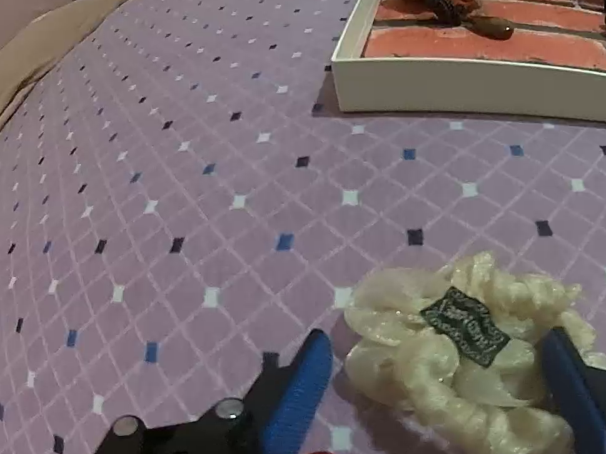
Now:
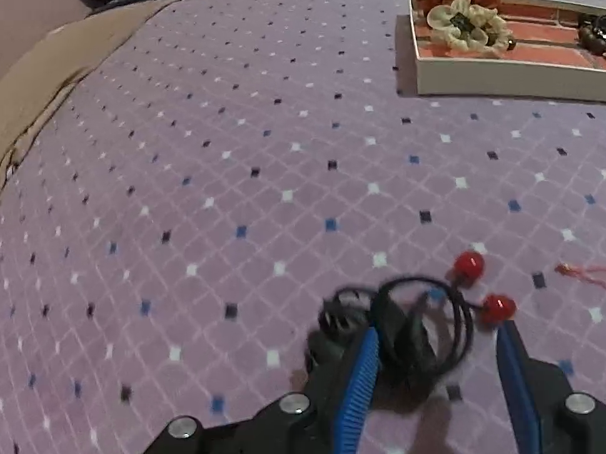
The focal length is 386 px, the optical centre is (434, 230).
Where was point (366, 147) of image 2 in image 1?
[231, 212]
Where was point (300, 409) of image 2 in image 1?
on the gripper
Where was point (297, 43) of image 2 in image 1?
[234, 34]
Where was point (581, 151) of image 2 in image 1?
[580, 226]
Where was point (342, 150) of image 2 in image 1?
[201, 215]
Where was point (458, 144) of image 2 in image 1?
[366, 209]
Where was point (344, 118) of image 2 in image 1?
[226, 155]
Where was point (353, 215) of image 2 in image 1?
[180, 340]
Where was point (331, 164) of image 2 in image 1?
[180, 241]
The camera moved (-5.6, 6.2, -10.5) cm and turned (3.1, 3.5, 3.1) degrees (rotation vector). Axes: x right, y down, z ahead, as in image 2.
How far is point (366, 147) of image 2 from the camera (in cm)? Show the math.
Match in image 1: (231, 212)
Lens distortion: too large to triangulate
Estimated depth ≈ 25.8 cm
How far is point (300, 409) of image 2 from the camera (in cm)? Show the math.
Match in image 1: it moves with the camera, so can't triangulate
Estimated depth ≈ 7.0 cm
